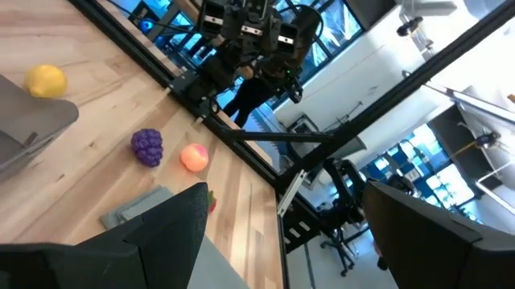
**my fingertips and the lemon: how far apart?**
38 cm

